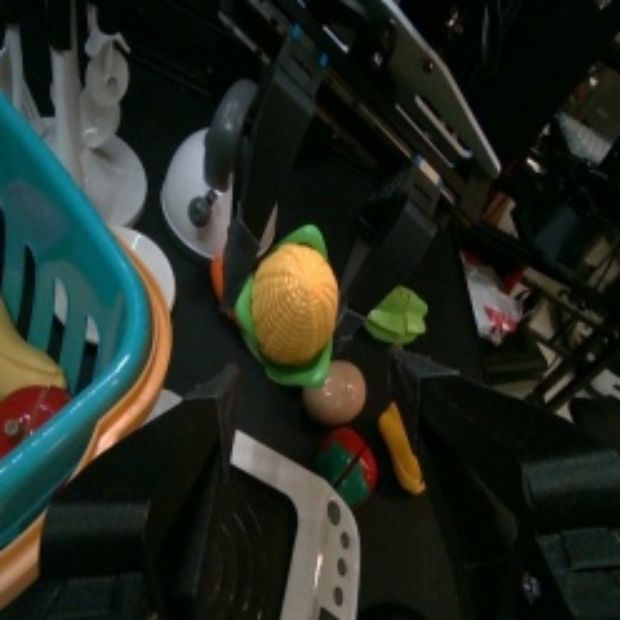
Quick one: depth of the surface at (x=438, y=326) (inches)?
Estimated at 19.2 inches.

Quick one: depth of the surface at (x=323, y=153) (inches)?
Estimated at 22.5 inches.

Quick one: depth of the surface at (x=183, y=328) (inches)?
Estimated at 13.2 inches.

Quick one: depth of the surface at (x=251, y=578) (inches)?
Estimated at 9.3 inches.

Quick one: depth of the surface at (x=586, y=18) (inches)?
Estimated at 27.1 inches.

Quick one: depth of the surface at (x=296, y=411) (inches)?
Estimated at 13.5 inches.

